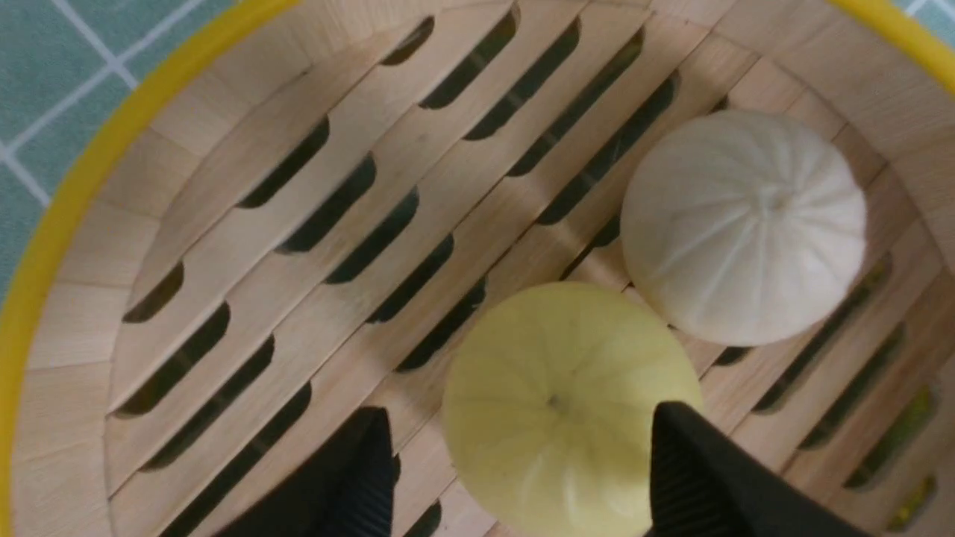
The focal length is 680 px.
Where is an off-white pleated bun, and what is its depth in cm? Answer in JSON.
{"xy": [746, 224], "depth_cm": 13.7}
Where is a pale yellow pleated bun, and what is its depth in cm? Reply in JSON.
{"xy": [568, 403], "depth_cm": 13.3}
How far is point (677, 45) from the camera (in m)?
0.18
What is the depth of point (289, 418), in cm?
16.6
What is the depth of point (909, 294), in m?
0.17
